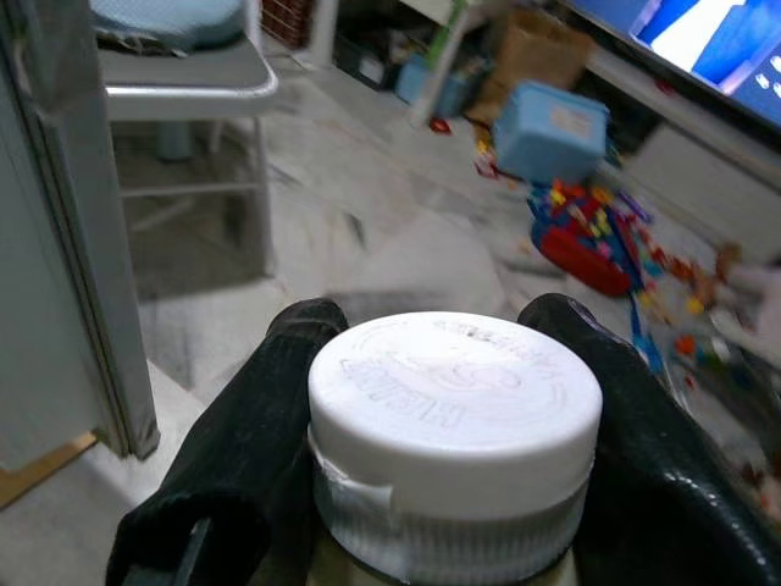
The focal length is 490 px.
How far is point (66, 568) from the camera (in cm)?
62.9
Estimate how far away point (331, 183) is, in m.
1.245
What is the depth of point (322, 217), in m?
1.157
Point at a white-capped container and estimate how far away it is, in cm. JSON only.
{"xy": [457, 420], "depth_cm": 5.5}
